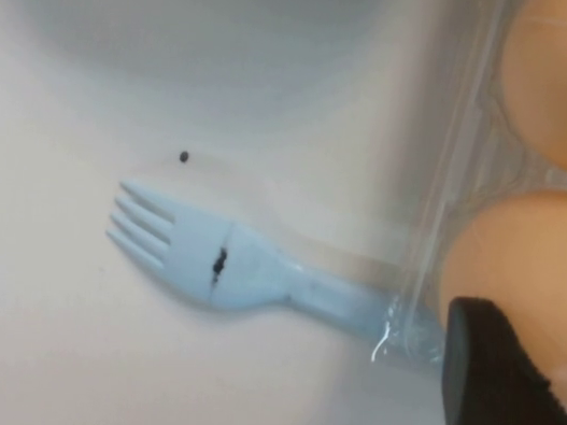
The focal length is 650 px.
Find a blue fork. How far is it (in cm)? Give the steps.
Position in the image: (212, 258)
Edge pixels: (113, 221), (385, 327)
Apparent size = sqrt((385 - 113)^2 + (327 - 221)^2) = 292 px
Real size: about 8.8 cm
Depth = focal length * real size / apparent size = 650 * 8.8 / 292 = 19.6 cm
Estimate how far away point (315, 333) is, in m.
0.194
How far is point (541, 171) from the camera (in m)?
0.166
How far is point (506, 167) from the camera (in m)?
0.171
